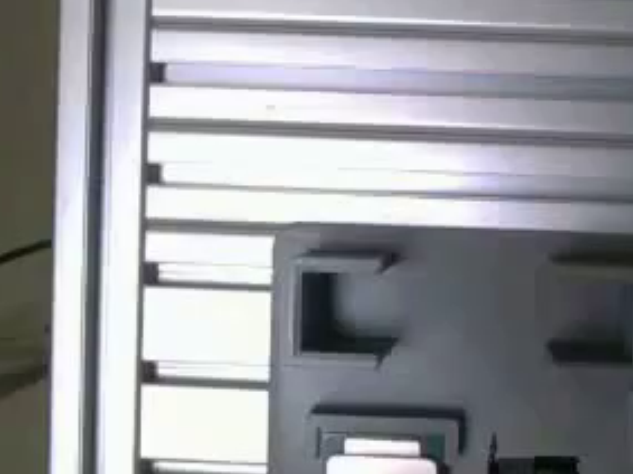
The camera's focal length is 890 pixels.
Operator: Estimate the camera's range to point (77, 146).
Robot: 37.0cm
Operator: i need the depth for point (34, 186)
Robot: 125.4cm
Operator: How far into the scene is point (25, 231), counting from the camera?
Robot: 125.9cm
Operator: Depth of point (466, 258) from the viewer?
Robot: 34.0cm
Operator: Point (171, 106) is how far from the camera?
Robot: 36.4cm
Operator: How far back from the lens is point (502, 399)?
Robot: 33.8cm
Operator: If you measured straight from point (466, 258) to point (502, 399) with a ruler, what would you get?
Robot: 5.7cm
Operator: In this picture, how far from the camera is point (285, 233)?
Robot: 35.5cm
